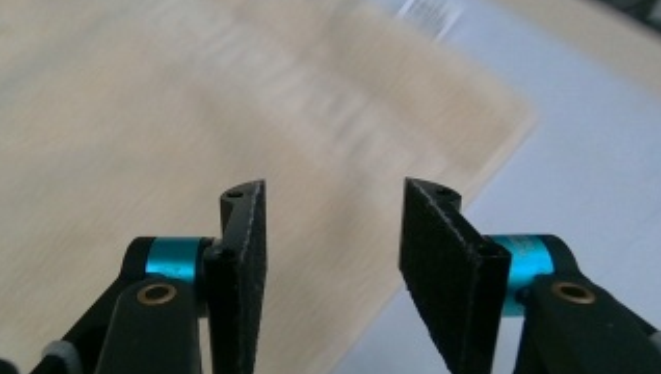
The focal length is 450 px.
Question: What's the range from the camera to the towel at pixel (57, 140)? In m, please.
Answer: 0.201 metres

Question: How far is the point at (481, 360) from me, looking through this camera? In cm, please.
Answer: 7.9 centimetres

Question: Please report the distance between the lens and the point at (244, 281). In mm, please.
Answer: 75 millimetres

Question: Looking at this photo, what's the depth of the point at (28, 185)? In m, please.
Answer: 0.187 metres

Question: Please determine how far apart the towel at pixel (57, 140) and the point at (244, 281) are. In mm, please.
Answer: 173 millimetres

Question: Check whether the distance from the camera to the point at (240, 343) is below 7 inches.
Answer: yes

